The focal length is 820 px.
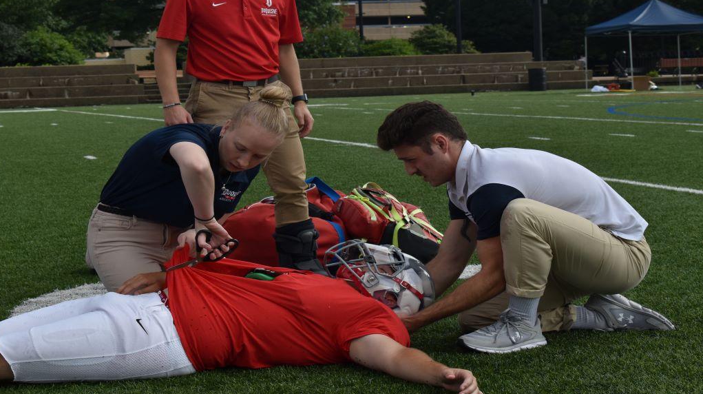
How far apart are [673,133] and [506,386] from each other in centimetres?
893

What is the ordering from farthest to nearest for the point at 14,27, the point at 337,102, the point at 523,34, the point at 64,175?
the point at 523,34 > the point at 14,27 > the point at 337,102 > the point at 64,175

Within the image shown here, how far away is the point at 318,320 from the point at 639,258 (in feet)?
4.36

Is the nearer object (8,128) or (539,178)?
(539,178)

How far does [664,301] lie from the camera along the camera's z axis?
368 centimetres

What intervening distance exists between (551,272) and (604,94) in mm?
21537

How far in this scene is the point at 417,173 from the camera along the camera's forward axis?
129 inches

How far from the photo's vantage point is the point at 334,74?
100 feet

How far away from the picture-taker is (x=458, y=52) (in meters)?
38.4

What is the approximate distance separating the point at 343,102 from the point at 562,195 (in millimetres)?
20604

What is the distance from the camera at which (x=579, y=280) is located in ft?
10.7

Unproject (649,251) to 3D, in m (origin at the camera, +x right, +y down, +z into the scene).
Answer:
(1.22, 0.22, 3.36)

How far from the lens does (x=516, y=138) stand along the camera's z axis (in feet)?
36.6

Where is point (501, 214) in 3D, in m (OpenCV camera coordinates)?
(0.56, 0.07, 3.07)

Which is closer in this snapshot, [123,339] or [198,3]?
[123,339]

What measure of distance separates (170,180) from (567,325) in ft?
5.84

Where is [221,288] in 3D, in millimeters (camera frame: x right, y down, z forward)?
(-484, 342, 3058)

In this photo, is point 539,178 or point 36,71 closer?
point 539,178

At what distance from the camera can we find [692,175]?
7.20 m

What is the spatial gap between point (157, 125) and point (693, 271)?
13.0m

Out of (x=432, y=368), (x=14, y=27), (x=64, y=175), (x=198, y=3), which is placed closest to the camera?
(x=432, y=368)

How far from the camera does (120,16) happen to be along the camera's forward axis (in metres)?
37.3

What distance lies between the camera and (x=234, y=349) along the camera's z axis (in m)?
2.96
